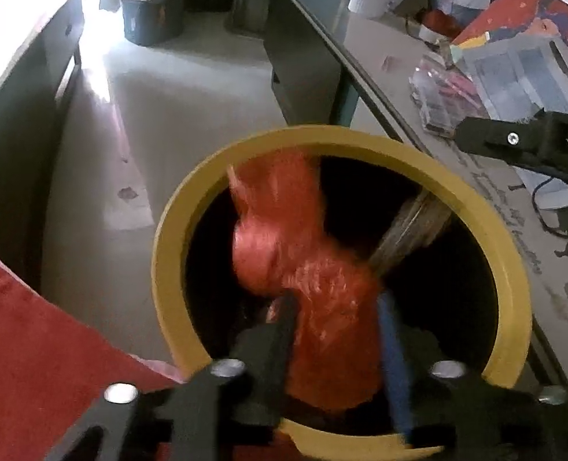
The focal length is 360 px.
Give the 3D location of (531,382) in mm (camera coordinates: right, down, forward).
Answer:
(265, 176, 295)

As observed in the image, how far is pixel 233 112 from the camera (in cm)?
115.3

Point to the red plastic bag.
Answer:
(305, 251)

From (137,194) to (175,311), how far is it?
79.8 centimetres

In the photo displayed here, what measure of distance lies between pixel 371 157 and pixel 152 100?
1088 millimetres

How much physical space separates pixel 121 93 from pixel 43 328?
1.297m

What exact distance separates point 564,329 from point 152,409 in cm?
40.3

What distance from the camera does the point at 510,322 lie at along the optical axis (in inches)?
8.19

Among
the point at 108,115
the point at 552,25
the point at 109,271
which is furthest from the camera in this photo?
the point at 108,115

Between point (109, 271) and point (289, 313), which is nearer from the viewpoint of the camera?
point (289, 313)

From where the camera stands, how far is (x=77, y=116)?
1.061 metres

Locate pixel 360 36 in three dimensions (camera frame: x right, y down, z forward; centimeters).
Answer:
(15.4, -41.9, 67.2)

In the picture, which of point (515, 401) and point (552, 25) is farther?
point (552, 25)

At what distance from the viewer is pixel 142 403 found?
0.073 m

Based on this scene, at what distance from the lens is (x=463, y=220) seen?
0.277m

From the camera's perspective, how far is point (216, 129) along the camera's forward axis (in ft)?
3.579

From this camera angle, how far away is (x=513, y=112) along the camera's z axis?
46.4 cm

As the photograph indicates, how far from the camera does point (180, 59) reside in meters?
1.356
